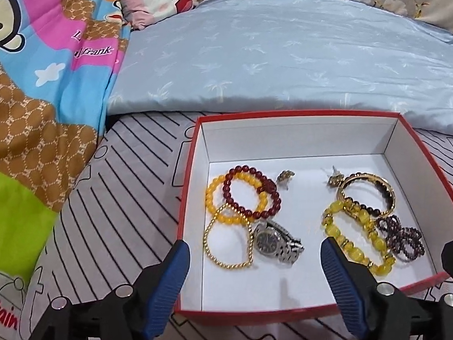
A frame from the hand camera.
Quick one: depth of the silver wristwatch? Answer in metres. Approx. 0.198 metres
need width of the silver wristwatch
Answer in metres. Approx. 0.028 metres
Estimate the physical length of the silver wristwatch from the picture. Answer in metres. Approx. 0.044 metres
What distance is the pale blue quilt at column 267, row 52 from the camera at? Answer in metres. Approx. 0.412 metres
Compute the norm of the vector from the silver wristwatch at column 272, row 240 to the pale blue quilt at column 267, row 52. Answer in metres. Approx. 0.356 metres
